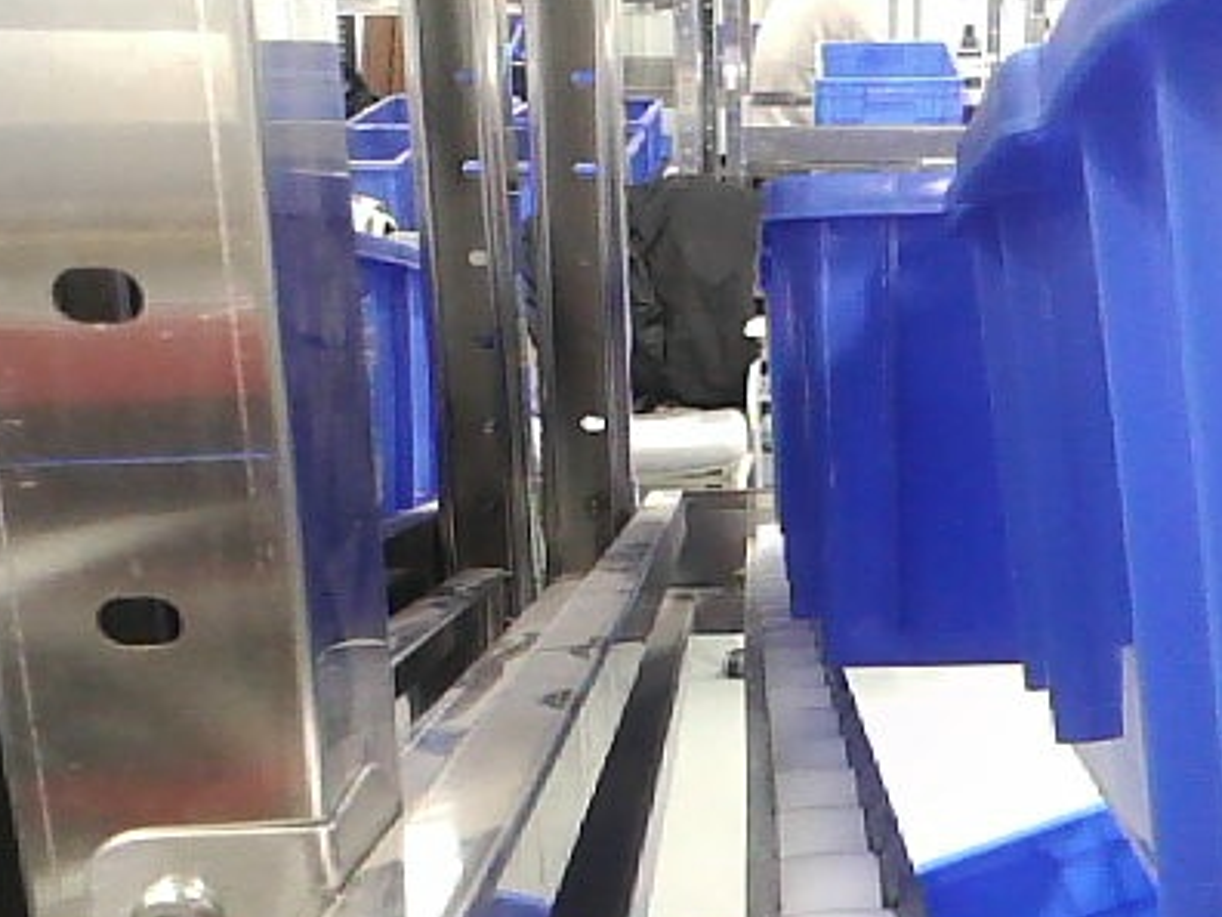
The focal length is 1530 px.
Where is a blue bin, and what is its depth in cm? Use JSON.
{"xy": [890, 504], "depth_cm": 52.9}
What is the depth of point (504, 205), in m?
0.86
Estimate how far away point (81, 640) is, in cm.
23.9
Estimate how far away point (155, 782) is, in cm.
24.7
